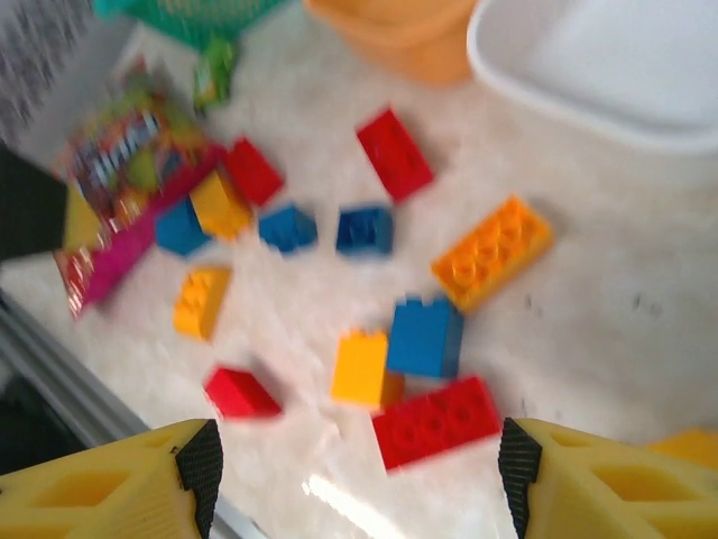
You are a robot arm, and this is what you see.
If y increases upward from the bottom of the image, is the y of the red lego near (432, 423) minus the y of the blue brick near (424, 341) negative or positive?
negative
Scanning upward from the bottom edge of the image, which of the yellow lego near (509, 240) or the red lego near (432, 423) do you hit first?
the red lego
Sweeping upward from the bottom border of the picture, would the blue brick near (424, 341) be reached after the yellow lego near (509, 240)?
no
